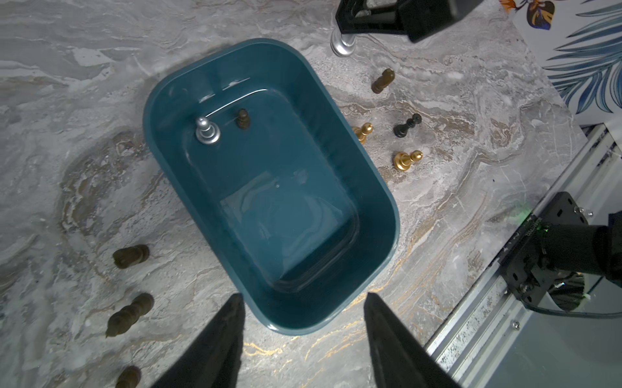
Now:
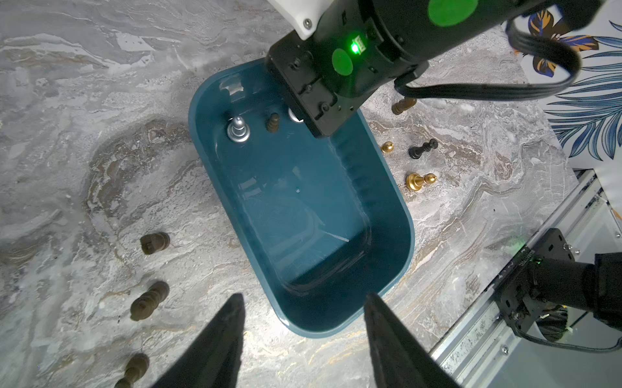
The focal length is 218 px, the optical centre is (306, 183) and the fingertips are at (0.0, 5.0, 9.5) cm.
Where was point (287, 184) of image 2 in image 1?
[266, 180]
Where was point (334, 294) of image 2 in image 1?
[325, 286]
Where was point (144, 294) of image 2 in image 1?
[124, 308]
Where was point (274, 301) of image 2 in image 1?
[253, 304]
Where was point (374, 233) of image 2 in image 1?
[362, 220]
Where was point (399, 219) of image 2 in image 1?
[382, 202]
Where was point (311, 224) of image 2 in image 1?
[294, 219]
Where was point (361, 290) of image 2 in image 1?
[348, 280]
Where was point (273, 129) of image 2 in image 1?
[245, 126]
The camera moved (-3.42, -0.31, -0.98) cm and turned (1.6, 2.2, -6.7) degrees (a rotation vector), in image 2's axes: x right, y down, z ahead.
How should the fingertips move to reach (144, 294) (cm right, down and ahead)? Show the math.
In image 1: (124, 308)
Lens distortion: small
Corrected for the turn = (124, 308) rotated by (-1.6, -2.2, 6.7) degrees = (92, 297)
Shift in x = 92 − 144 = -52 px
Pixels from centre = 92 − 306 = -214 px
Depth = (focal length × move right − pixels from centre × move ahead) / shift = (218 × (-3.42) − (-214) × (-0.98)) / (-52) = (-745.56 − 209.72) / (-52) = -955.28 / (-52) = 18.4 cm
Right of the camera ≈ -13.7 cm
Down from the camera ≈ 8.8 cm
From the fingertips = (right, down, depth) − fingertips = (-13.7, 8.8, 18.4) − (0.0, 5.0, 9.5) = (-13.7, 3.8, 8.9) cm
Is that point where the fingertips would close? no
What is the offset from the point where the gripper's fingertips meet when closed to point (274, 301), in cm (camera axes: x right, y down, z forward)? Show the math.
In image 1: (253, 304)
Lens distortion: small
Corrected for the turn = (253, 304) rotated by (-1.6, -2.2, 6.7) degrees = (229, 306)
Shift in x = 229 − 274 = -45 px
Pixels from centre = 229 − 306 = -77 px
Depth = (focal length × move right − pixels from centre × move ahead) / shift = (218 × (-3.42) − (-77) × (-0.98)) / (-45) = (-745.56 − 75.46) / (-45) = -821.02 / (-45) = 18.2 cm
Right of the camera ≈ -2.7 cm
Down from the camera ≈ 9.2 cm
From the fingertips = (right, down, depth) − fingertips = (-2.7, 9.2, 18.2) − (0.0, 5.0, 9.5) = (-2.7, 4.2, 8.7) cm
Is that point where the fingertips would close? no
